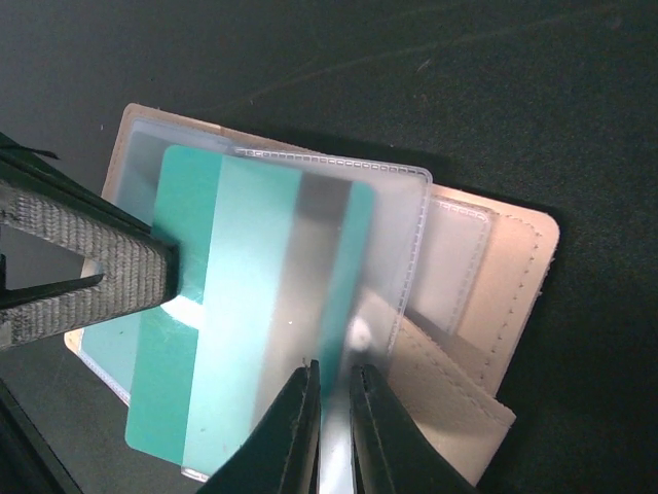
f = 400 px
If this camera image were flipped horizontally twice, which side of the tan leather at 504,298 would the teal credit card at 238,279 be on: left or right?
left
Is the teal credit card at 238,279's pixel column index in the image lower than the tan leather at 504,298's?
yes
